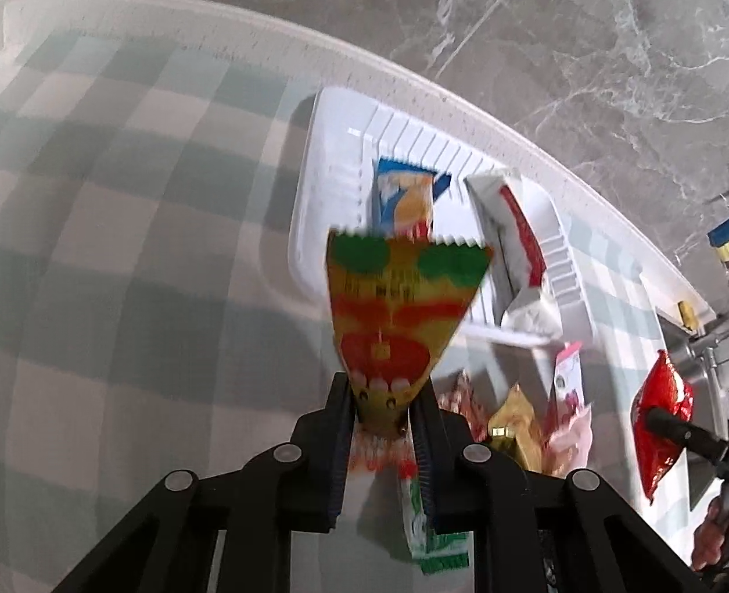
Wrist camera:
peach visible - No.
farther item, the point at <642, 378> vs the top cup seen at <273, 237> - Top cup not visible.
the point at <514, 78>-the white tray seen at <323, 211> closer to camera - The white tray seen at <323, 211>.
blue packet (x, y) - <404, 200>
